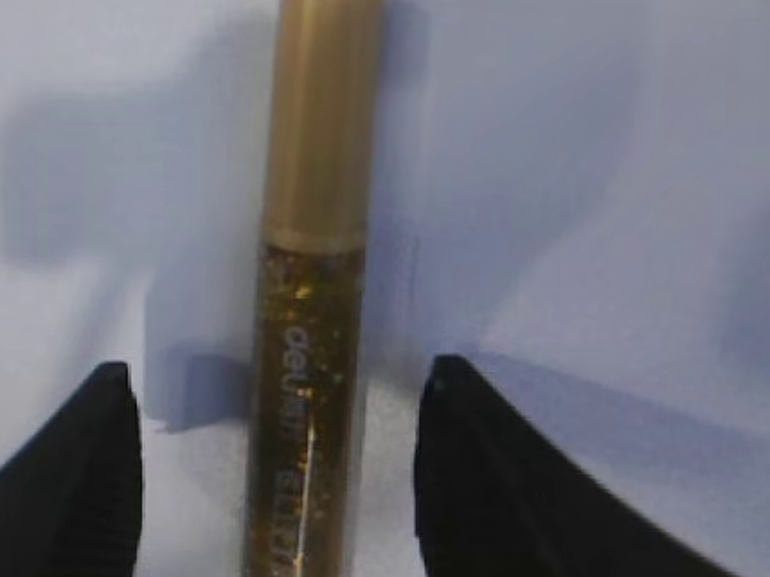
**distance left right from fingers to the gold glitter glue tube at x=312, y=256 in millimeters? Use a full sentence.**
The TCP must translate sideways to align with the gold glitter glue tube at x=312, y=256, by 5 mm right.

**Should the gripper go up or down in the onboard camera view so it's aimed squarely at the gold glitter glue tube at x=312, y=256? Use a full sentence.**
Judging by the wrist camera, the tool tip reaches alignment with the gold glitter glue tube at x=312, y=256 by moving up.

